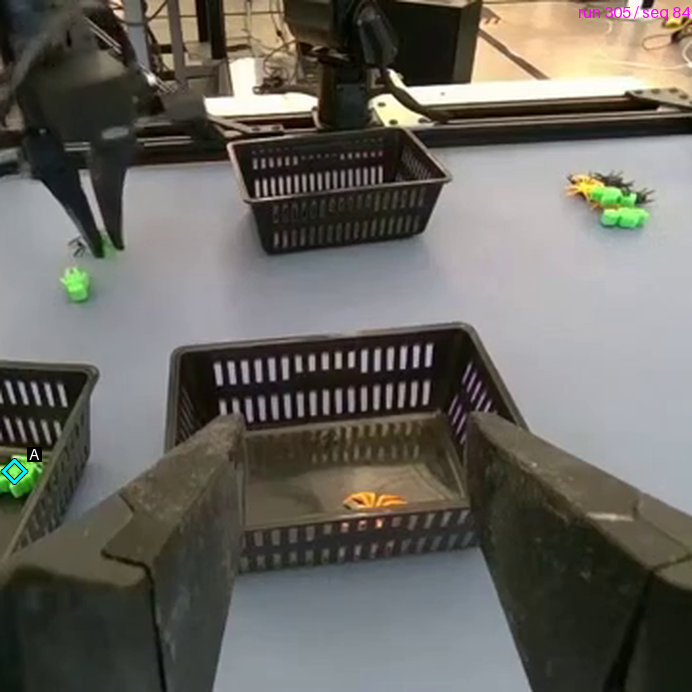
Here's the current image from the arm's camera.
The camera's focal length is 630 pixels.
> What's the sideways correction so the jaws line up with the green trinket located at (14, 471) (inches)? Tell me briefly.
5.9 inches left.
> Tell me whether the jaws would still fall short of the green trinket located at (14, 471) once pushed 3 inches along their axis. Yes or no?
yes
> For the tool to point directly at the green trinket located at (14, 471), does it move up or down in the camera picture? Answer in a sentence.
It has to go down to point at the green trinket located at (14, 471).
